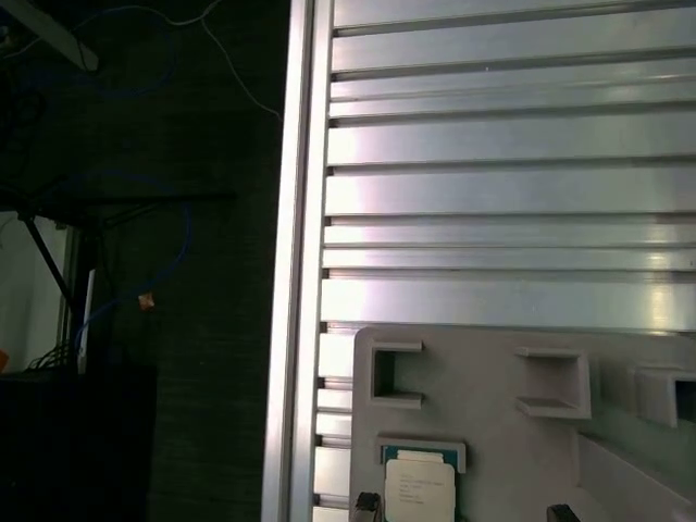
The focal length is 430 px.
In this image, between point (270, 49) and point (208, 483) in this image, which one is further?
point (270, 49)

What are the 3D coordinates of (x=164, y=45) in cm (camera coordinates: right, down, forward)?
(-51.9, -62.4, 120.0)

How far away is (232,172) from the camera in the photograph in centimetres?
112.2

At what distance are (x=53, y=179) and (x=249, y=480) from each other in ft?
3.164

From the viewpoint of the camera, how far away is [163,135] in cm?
115.9

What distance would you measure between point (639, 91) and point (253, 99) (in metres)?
1.017

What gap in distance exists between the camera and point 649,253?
0.290m

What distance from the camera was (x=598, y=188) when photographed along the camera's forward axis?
295 millimetres

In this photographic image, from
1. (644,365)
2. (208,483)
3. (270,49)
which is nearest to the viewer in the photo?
(644,365)

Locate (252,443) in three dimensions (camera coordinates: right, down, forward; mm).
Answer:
(-230, 424, 1027)

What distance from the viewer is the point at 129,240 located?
3.659ft

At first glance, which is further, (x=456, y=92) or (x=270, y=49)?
(x=270, y=49)

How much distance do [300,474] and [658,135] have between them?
1.125 feet

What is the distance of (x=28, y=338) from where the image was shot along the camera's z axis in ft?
3.433

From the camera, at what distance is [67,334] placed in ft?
3.532

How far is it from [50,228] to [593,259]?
1.253 meters

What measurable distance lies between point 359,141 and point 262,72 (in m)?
0.978

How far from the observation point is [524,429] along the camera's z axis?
28.2cm

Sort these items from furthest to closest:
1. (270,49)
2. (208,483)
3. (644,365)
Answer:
(270,49) → (208,483) → (644,365)

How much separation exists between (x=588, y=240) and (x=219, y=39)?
1201 millimetres

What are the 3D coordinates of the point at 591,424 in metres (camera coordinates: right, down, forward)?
(0.159, 0.104, 0.279)

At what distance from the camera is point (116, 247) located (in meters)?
1.116

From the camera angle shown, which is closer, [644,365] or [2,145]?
[644,365]
